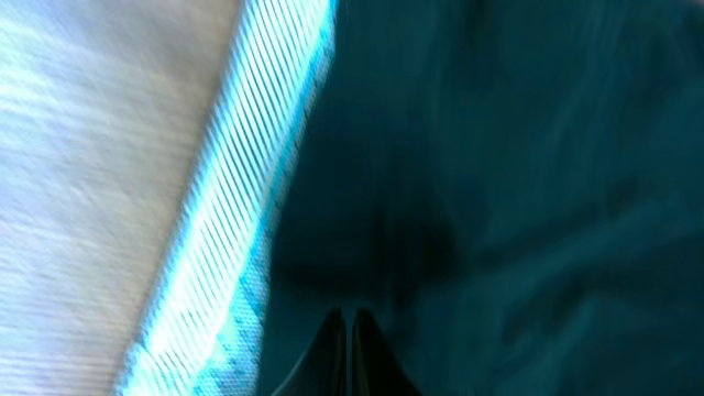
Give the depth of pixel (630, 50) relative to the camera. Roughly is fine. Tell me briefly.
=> The camera is separated from pixel (630, 50) by 0.17 metres.
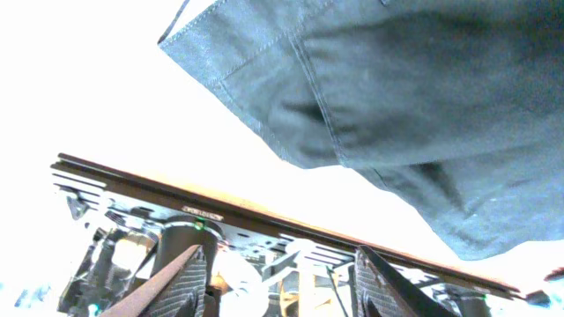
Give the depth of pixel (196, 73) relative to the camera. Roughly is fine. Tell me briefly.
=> The camera is separated from pixel (196, 73) by 0.19 metres.
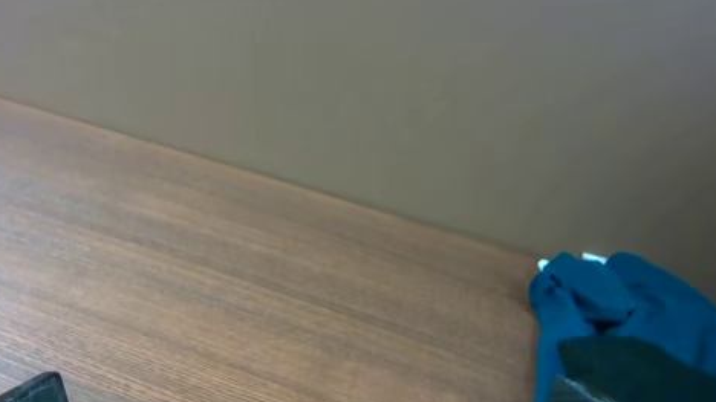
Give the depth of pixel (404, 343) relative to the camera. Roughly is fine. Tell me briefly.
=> The camera is separated from pixel (404, 343) by 0.41 metres.
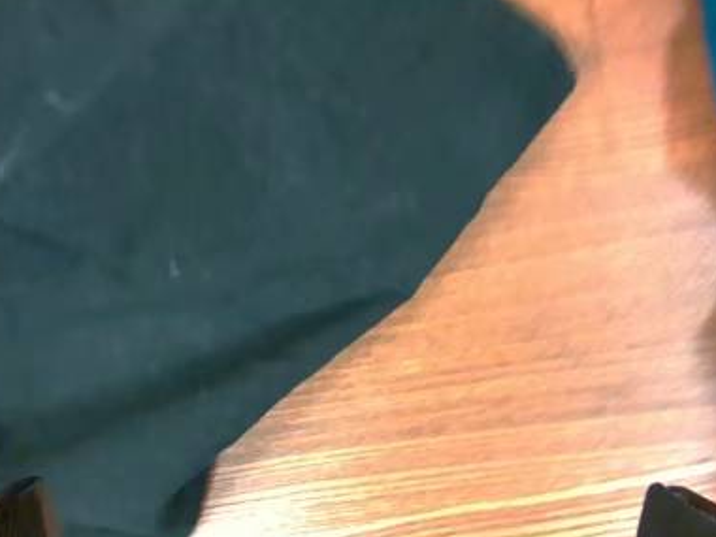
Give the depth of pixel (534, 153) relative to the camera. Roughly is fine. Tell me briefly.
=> The camera is separated from pixel (534, 153) by 0.25 metres.
